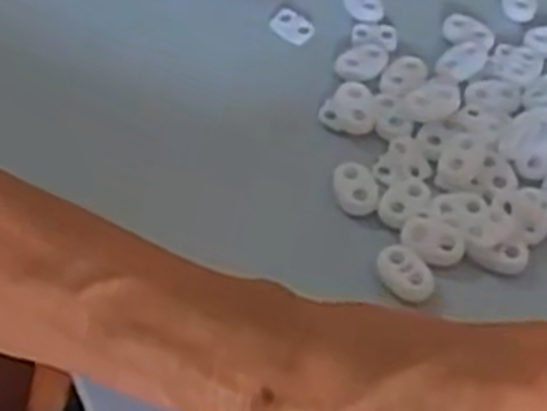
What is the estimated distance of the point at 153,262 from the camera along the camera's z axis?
1.013 feet

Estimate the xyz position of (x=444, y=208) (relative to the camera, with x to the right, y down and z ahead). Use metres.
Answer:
(0.061, 0.001, 0.376)

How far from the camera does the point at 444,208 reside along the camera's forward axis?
0.376 m

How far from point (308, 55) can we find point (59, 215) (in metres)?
0.148

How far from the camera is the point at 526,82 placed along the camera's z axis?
41.6cm

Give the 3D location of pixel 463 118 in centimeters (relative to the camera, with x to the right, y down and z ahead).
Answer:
(7.2, -3.3, 40.5)

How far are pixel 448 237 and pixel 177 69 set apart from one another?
13.2 centimetres

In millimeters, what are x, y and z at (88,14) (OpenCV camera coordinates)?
(-76, -79, 436)

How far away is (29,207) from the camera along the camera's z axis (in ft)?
1.058

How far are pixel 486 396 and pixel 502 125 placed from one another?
6.83 inches

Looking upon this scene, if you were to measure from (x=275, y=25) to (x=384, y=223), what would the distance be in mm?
109

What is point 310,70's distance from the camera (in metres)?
0.427

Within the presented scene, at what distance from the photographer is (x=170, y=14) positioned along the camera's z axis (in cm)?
43.6

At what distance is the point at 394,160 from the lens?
39.3 cm

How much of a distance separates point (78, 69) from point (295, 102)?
0.087m

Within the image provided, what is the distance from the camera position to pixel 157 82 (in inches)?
16.60

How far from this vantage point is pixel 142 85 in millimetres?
421
